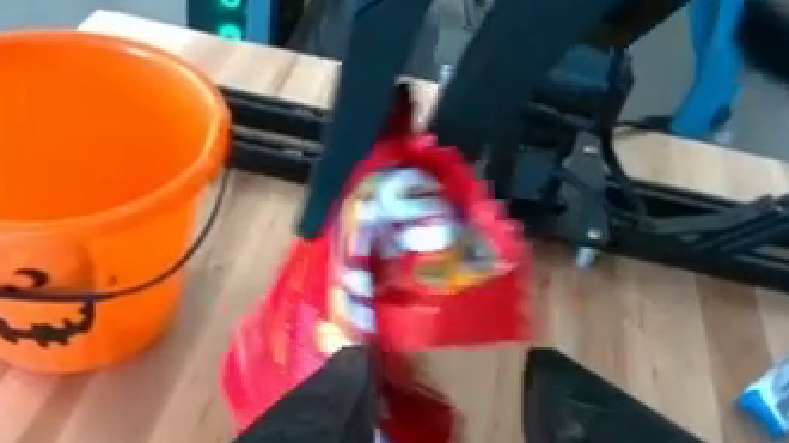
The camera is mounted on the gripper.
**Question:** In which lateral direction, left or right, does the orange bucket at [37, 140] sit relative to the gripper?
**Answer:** left

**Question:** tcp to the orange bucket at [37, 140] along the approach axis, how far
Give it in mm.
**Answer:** 339 mm

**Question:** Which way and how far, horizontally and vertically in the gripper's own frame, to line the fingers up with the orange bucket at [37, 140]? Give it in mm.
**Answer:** 210 mm to the left and 34 mm down

